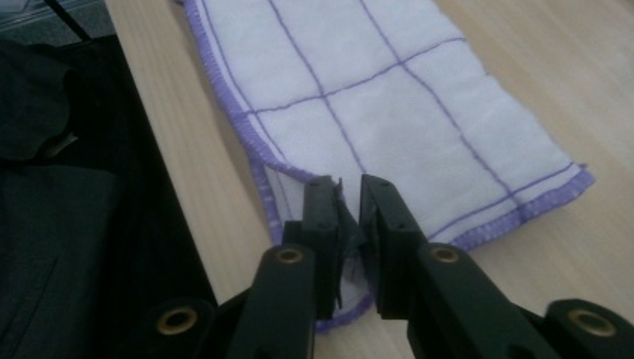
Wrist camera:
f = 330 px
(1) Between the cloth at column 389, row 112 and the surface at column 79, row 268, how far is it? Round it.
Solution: Best guess: 21 centimetres.
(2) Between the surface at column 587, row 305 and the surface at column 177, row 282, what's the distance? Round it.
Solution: The distance is about 22 centimetres.
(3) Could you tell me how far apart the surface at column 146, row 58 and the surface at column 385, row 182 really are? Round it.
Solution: Estimated: 15 centimetres.
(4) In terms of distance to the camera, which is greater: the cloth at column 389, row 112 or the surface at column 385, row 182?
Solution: My answer is the cloth at column 389, row 112.
